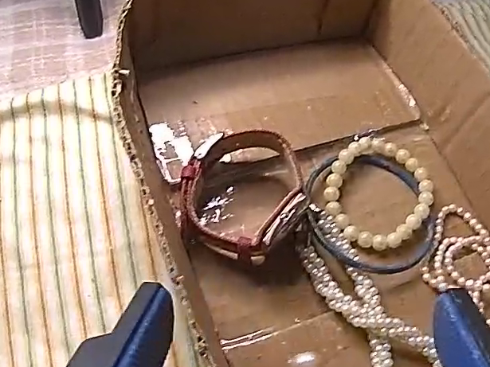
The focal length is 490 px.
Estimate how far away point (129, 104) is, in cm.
21.0
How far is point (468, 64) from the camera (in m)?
0.253
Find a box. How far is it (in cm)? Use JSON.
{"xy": [318, 52], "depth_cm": 30.8}
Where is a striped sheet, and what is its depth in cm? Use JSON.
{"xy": [8, 213], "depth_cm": 21.4}
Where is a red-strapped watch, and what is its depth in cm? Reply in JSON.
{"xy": [247, 249], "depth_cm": 21.0}
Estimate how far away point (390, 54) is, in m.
0.308
